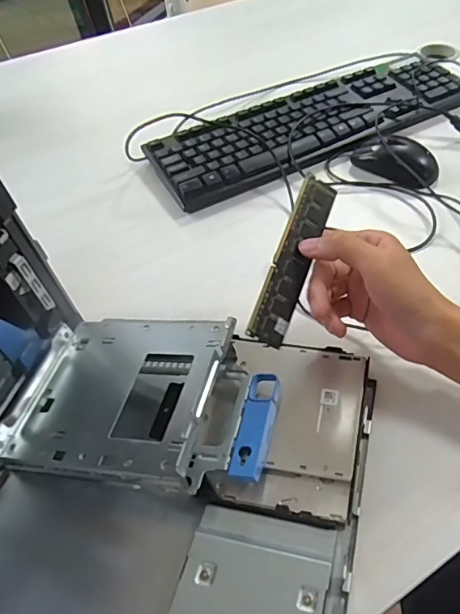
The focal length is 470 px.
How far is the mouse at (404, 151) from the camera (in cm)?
57.6
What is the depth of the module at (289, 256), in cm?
34.9
